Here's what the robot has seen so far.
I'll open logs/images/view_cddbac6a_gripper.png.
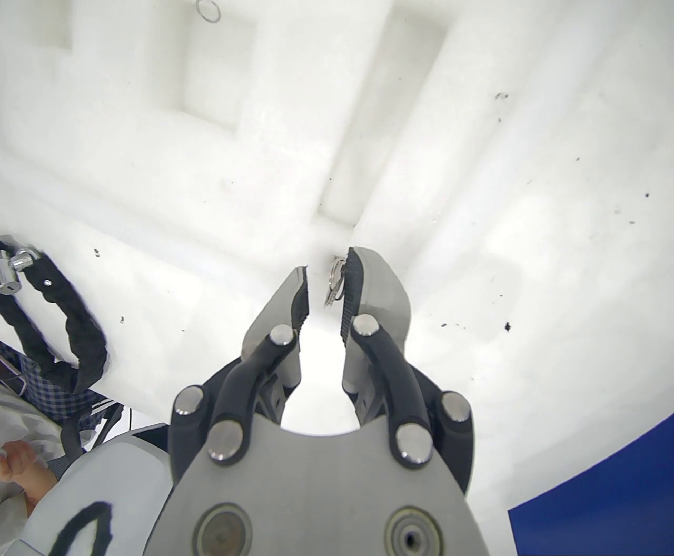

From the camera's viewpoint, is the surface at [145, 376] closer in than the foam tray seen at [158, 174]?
No.
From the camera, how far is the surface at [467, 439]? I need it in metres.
0.065 m.
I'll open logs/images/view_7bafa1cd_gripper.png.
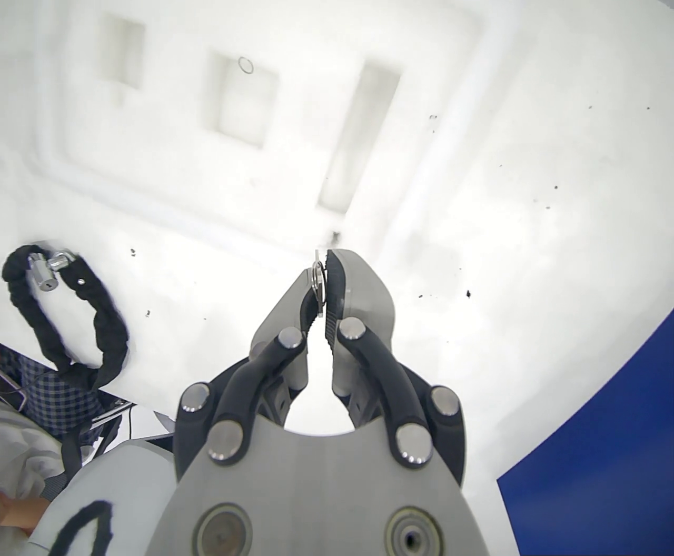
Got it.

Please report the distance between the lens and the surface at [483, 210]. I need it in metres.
0.199 m.
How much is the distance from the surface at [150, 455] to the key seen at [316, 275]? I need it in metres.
0.559 m.
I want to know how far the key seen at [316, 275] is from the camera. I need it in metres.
0.111 m.
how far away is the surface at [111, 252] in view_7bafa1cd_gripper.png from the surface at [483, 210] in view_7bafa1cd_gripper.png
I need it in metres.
0.380 m.
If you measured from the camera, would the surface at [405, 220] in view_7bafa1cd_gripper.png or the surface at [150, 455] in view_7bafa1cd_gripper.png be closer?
The surface at [405, 220] in view_7bafa1cd_gripper.png.
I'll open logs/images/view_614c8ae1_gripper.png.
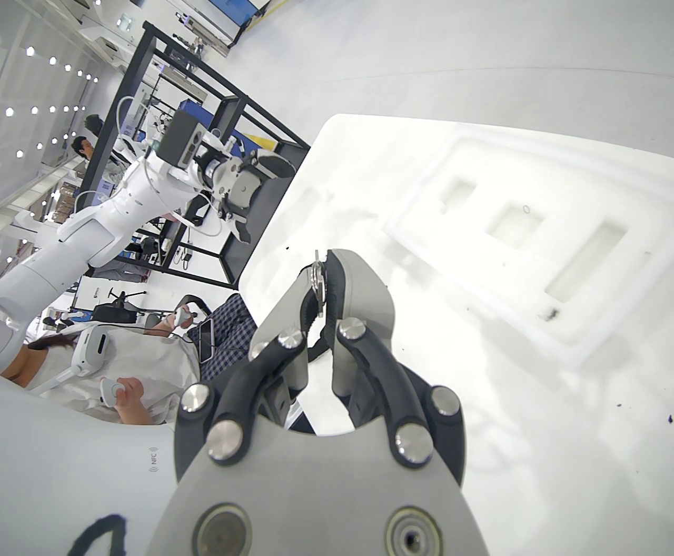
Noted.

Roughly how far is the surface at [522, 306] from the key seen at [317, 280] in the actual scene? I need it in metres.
0.282 m.
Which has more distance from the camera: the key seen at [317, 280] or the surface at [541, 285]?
The surface at [541, 285].
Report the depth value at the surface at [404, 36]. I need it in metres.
1.489 m.
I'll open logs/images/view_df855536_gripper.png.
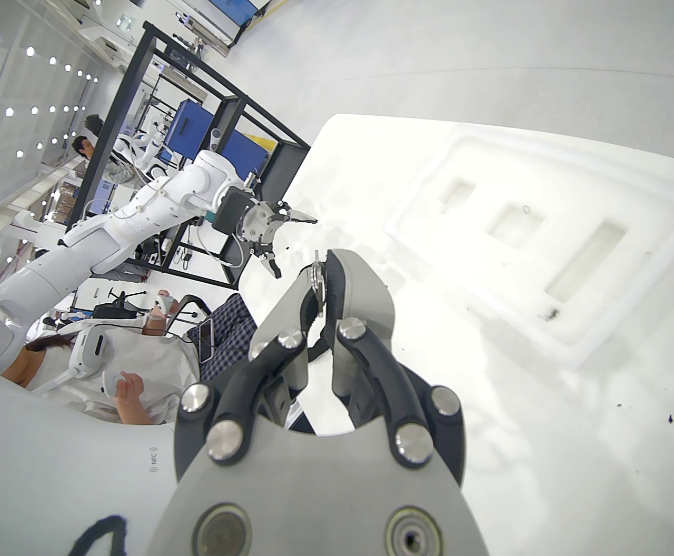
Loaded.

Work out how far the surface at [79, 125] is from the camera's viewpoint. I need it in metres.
4.240 m.
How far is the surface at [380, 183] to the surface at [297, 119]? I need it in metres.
1.988 m.
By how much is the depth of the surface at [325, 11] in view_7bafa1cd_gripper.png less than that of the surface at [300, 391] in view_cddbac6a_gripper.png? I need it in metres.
0.122 m.
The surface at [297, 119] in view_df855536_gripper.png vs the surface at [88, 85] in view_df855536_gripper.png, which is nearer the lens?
The surface at [297, 119] in view_df855536_gripper.png.
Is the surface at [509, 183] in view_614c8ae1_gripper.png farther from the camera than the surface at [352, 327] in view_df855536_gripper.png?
Yes.
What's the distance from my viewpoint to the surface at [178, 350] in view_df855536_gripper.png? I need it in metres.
0.895 m.
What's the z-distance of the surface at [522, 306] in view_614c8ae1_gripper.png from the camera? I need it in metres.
0.275 m.
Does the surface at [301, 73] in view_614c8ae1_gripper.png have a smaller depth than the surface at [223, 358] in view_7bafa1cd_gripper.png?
No.
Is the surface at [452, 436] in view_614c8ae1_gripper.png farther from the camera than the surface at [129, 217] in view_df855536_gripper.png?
No.
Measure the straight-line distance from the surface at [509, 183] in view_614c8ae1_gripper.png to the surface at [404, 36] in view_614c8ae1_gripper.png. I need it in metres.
1.808 m.
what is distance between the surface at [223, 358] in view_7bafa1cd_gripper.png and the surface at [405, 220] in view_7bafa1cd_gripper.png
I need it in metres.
0.280 m.
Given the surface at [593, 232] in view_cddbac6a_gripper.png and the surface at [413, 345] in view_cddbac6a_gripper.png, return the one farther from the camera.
The surface at [413, 345] in view_cddbac6a_gripper.png.
